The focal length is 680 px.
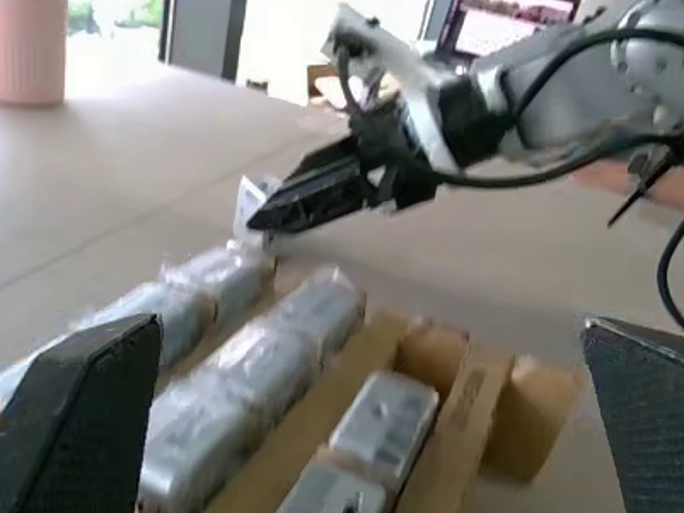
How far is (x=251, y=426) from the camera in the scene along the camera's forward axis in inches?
7.72

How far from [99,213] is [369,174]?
0.546 feet

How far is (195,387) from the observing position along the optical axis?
0.652 ft

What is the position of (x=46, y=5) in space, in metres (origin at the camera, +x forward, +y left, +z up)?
(0.539, 0.238, 0.203)

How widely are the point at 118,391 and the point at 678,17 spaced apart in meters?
0.317

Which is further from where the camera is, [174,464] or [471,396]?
[471,396]

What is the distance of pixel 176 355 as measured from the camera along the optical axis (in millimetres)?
230

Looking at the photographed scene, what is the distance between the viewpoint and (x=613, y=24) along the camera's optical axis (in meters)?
0.320

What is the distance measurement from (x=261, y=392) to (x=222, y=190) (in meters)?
0.296

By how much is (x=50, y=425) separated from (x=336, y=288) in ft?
0.701

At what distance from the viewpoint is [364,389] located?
21.7cm

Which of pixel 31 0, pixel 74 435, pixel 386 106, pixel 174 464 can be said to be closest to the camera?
pixel 74 435

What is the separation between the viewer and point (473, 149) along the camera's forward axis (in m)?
0.346

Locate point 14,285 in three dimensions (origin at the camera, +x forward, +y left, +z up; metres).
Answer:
(0.315, 0.157, -0.014)

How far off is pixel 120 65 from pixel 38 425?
765mm

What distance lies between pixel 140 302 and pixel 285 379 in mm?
63

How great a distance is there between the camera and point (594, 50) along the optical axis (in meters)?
0.321

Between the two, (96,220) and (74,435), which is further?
(96,220)

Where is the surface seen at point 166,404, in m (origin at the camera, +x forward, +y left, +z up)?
(0.189, 0.050, -0.043)

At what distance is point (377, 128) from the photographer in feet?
1.169

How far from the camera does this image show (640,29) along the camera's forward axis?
309 mm

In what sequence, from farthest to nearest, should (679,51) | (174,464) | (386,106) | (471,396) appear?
1. (386,106)
2. (679,51)
3. (471,396)
4. (174,464)
